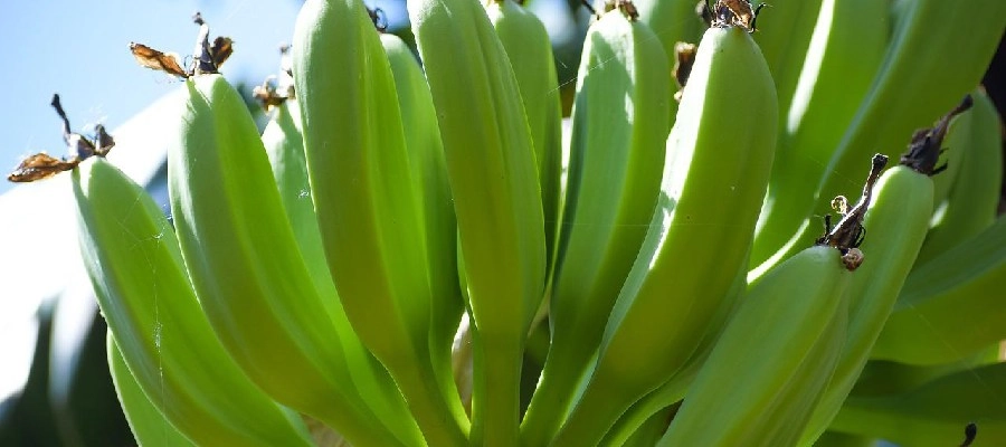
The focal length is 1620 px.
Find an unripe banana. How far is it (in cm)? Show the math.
Position in the image: (428, 201)
Opposite edges: (398, 37), (455, 399)
Size in pixels = √((455 − 398)² + (399 − 37)²) = 366 px
Physical size ≈ 14.8 cm
Depth = focal length × physical size / size in pixels = 1620 × 14.8 / 366 = 65.5 cm
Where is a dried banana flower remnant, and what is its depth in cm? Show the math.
Position in the image: (75, 148)
Opposite edges: (9, 180), (104, 129)
Size in pixels = √((104 − 9)² + (180 − 129)²) = 108 px
Physical size ≈ 4.1 cm
Depth = focal length × physical size / size in pixels = 1620 × 4.1 / 108 = 61.5 cm
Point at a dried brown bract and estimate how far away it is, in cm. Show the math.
Position in the image: (852, 219)
Opposite edges: (842, 262), (878, 154)
Size in pixels = √((878 − 842)² + (262 − 154)²) = 114 px
Physical size ≈ 3.9 cm
Depth = focal length × physical size / size in pixels = 1620 × 3.9 / 114 = 55.4 cm
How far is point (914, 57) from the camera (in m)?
0.658
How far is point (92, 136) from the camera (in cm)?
63.5
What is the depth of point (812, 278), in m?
0.546
